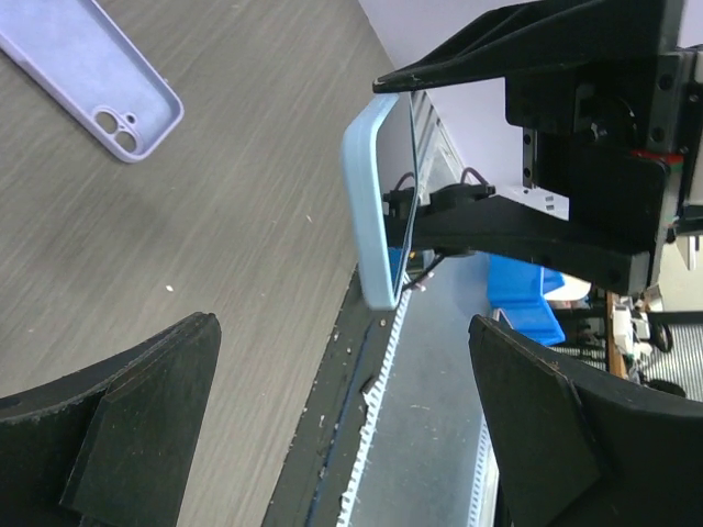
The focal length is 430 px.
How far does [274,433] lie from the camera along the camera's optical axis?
408 millimetres

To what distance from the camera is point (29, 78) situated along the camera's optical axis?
0.28m

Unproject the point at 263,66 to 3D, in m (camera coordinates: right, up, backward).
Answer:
(-0.094, 0.209, -0.449)

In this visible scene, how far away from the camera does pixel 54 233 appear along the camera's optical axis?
0.909ft

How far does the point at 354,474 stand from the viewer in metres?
0.49

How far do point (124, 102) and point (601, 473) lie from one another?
1.197 ft

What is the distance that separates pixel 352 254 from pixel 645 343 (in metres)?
3.32

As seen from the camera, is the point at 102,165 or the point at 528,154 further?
the point at 102,165

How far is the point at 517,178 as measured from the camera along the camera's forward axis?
859mm

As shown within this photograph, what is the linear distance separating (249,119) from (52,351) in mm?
268

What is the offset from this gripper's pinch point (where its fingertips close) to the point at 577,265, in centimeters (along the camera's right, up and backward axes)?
(11.0, 1.9, -5.4)

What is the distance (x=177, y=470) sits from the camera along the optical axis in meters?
0.11

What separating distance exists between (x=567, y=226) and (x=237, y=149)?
305mm

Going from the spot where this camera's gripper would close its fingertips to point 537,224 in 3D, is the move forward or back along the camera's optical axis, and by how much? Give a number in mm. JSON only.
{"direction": "forward", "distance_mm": 73}

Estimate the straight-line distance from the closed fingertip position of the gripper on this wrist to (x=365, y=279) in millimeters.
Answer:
21

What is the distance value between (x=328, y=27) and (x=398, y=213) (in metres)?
0.41

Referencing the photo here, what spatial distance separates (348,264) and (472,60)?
0.36m

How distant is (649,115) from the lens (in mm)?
174

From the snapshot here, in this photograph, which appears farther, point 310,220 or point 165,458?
point 310,220

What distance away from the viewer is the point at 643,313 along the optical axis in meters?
3.04

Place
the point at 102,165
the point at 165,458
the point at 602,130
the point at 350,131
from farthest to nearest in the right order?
the point at 102,165 > the point at 602,130 > the point at 350,131 > the point at 165,458

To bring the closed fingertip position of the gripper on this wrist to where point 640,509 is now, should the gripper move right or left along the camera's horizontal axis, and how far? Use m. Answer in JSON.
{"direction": "right", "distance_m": 0.049}

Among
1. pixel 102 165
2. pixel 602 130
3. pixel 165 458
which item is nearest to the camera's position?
pixel 165 458

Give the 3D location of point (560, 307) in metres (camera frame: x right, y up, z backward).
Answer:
(1.670, -0.338, -3.442)

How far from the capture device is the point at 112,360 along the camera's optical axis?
0.313 ft

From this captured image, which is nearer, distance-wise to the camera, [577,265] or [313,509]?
[577,265]

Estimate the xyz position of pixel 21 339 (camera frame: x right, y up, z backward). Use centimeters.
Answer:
(-20.0, -4.5, -25.7)
